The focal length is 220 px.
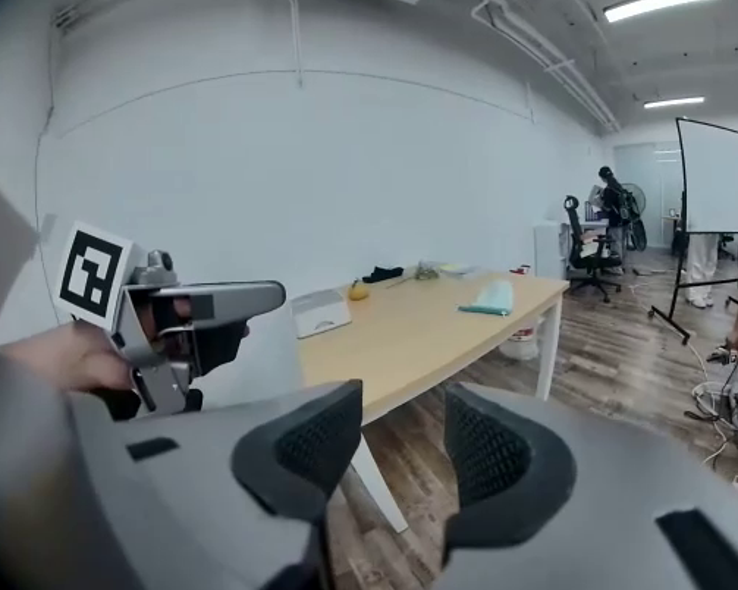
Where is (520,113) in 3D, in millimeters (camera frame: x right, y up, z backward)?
(1658, 2083, -1677)

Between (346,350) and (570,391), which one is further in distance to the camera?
(570,391)

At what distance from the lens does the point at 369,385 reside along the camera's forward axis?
48.0 centimetres

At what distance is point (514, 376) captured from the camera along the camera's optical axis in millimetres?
1283

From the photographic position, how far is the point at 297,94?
1019mm

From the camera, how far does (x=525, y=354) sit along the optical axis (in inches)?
53.83

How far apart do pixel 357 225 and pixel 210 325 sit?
1263 millimetres

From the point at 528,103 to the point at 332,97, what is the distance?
252.9cm

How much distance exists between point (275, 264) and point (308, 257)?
0.194m

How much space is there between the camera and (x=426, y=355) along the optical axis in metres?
0.532

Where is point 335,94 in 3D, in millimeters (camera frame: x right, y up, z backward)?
(-262, 1239, -1090)

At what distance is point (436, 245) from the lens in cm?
159.9

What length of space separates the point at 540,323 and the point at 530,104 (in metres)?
2.702

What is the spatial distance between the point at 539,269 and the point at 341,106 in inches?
103.28

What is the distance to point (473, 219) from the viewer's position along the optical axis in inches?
66.42

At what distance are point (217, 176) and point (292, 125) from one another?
0.503 meters

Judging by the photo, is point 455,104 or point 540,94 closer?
point 455,104

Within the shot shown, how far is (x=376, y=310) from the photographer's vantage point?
900mm

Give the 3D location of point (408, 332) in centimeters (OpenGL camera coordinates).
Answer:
(11.9, -11.6, -66.8)

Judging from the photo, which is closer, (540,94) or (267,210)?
(267,210)

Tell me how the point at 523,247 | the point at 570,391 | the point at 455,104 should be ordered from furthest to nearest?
the point at 523,247 → the point at 455,104 → the point at 570,391

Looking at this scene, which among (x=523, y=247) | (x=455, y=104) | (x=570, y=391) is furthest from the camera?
(x=523, y=247)

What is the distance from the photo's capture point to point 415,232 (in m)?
1.508
